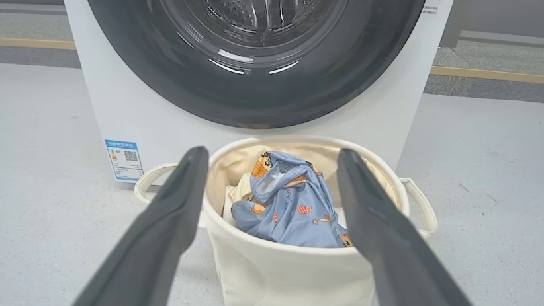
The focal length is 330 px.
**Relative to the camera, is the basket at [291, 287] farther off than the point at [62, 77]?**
No

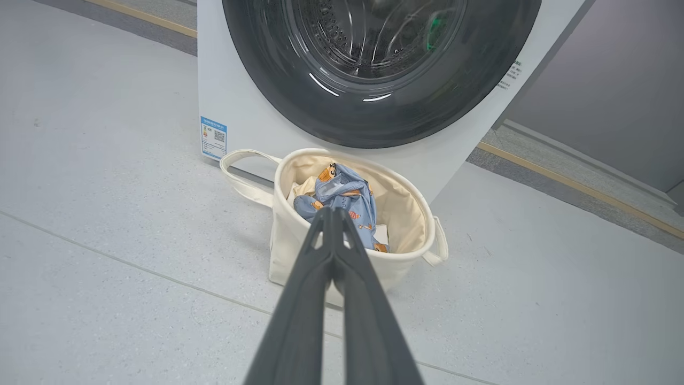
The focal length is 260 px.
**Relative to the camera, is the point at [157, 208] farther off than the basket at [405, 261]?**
Yes

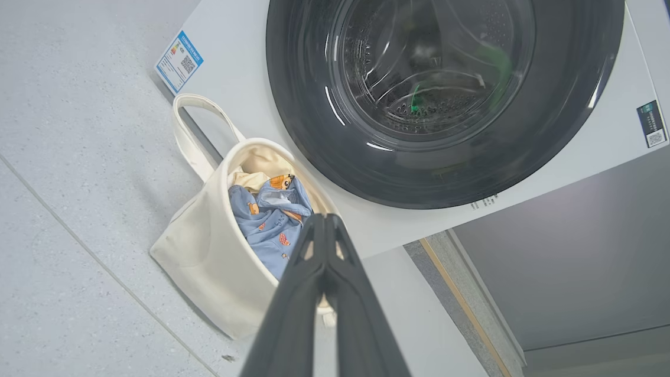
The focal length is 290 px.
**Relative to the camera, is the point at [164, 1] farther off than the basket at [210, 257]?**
Yes

